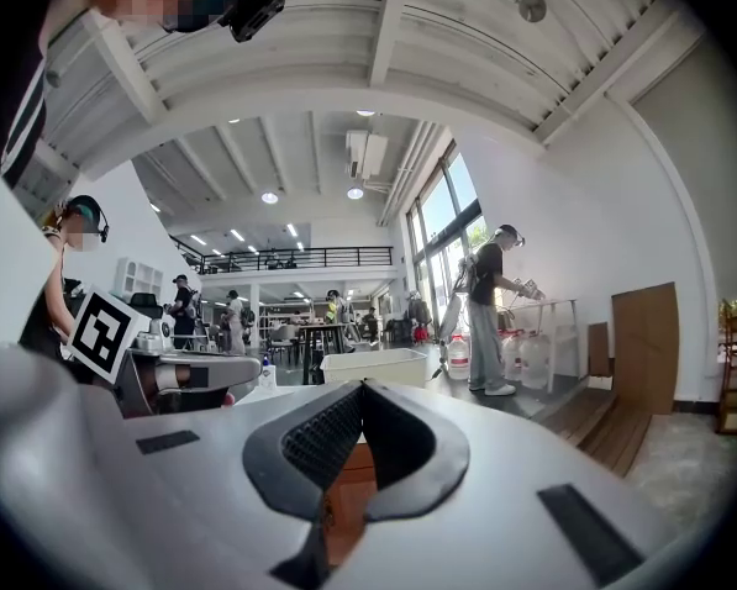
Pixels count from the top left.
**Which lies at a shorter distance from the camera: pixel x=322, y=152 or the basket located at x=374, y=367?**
basket located at x=374, y=367

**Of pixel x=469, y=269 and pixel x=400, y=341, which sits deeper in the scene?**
pixel x=400, y=341

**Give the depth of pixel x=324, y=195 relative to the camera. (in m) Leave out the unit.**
6.34

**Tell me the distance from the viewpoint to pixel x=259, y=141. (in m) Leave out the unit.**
3.90

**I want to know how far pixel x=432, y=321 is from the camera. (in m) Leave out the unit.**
4.62

